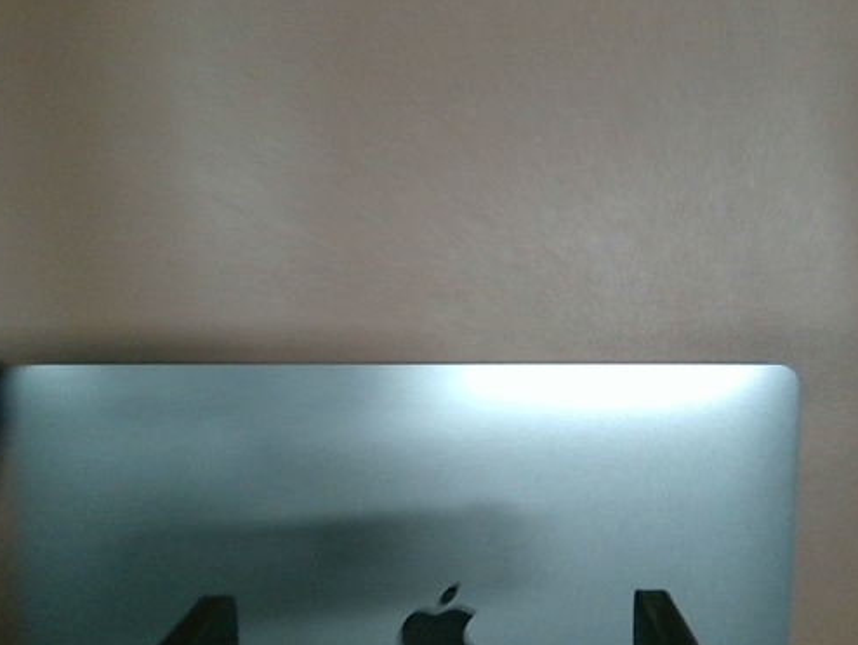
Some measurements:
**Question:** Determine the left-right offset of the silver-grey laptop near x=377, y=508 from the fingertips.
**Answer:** 0.031 m to the left

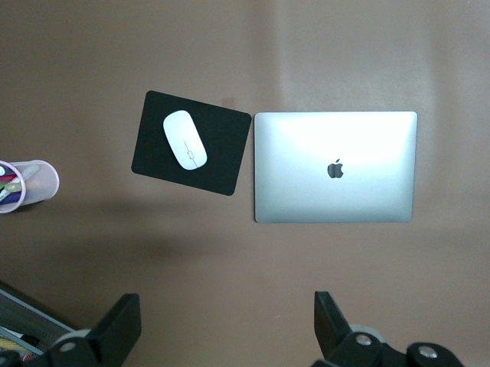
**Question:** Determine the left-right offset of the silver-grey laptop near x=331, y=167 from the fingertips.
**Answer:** 0.168 m to the right

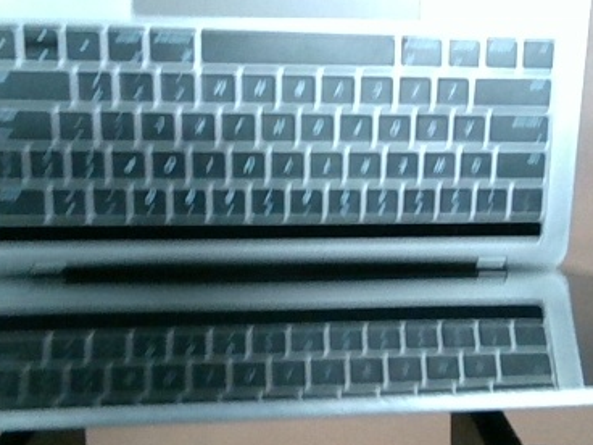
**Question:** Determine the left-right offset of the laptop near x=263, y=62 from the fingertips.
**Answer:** 0.011 m to the left

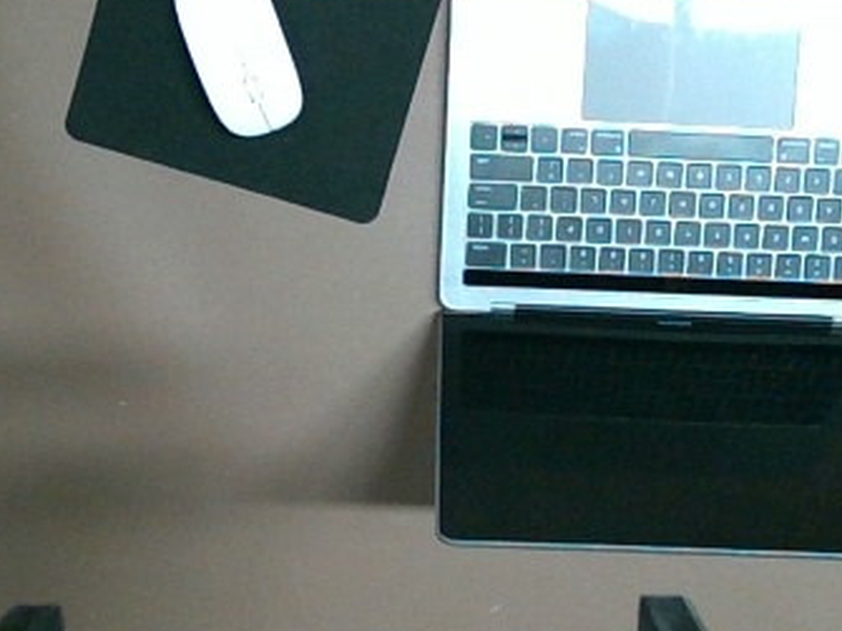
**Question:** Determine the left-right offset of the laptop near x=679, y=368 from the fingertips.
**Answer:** 0.166 m to the right

